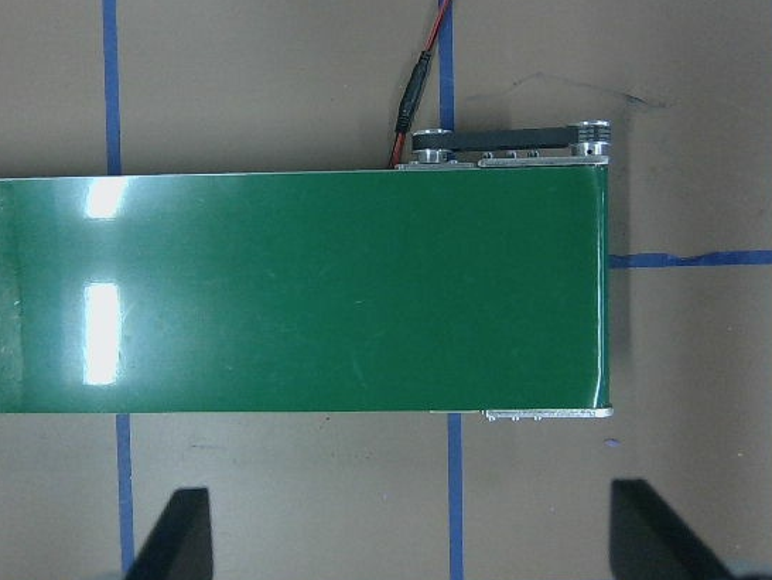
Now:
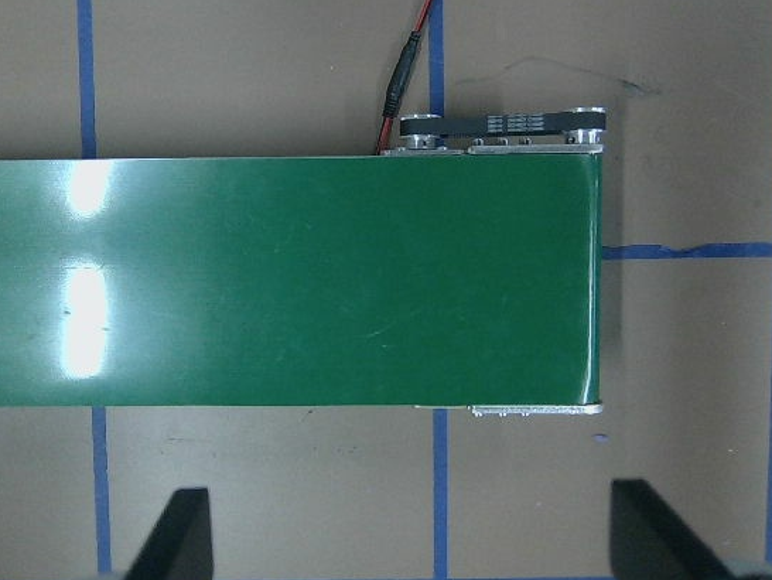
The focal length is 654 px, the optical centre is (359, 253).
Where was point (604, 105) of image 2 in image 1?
[609, 119]
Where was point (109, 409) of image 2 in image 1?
[133, 416]
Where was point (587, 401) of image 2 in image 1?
[597, 404]
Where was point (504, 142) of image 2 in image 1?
[512, 155]
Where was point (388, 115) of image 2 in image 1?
[400, 131]
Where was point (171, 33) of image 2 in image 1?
[192, 55]
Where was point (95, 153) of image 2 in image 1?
[120, 169]
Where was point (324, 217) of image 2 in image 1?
[340, 228]
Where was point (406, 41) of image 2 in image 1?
[417, 60]
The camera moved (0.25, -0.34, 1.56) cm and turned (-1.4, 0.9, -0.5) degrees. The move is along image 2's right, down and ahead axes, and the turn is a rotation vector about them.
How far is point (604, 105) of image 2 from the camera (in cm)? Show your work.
Same point in image 1: (609, 119)
Lens distortion: small
Without the rotation = (609, 119) rotated by (1.4, -0.9, 0.5) degrees = (600, 105)
Shift in x = 600 − 604 = -4 px, too small to triangulate
Depth by eye ≈ 44.4 cm
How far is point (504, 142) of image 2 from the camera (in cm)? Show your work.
Same point in image 1: (512, 155)
Lens distortion: small
Without the rotation = (512, 155) rotated by (1.4, -0.9, 0.5) degrees = (503, 140)
Shift in y = 140 − 142 = -2 px, too small to triangulate
Depth by eye ≈ 39.3 cm
